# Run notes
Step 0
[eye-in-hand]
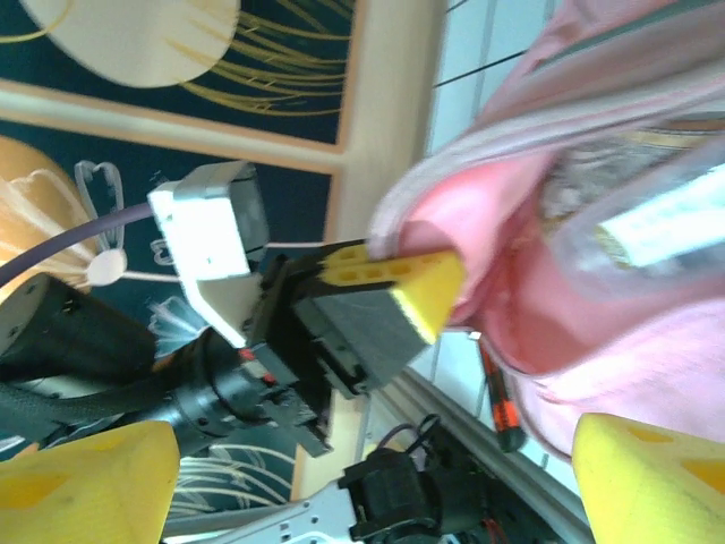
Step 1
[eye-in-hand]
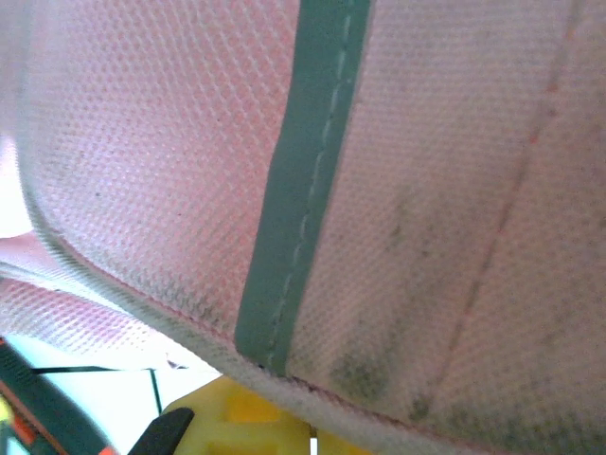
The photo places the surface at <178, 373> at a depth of 8.3 inches.
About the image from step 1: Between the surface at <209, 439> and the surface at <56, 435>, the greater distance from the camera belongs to the surface at <56, 435>.
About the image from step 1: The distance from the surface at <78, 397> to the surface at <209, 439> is 8.7 inches.
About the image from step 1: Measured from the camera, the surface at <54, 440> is 8.4 inches away.
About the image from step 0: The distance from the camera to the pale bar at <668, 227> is 6.5 inches.
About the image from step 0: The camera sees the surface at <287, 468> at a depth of 29.3 inches.
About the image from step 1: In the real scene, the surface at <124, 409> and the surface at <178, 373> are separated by 1.8 inches, point to point.
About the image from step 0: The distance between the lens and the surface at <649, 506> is 2.6 inches.
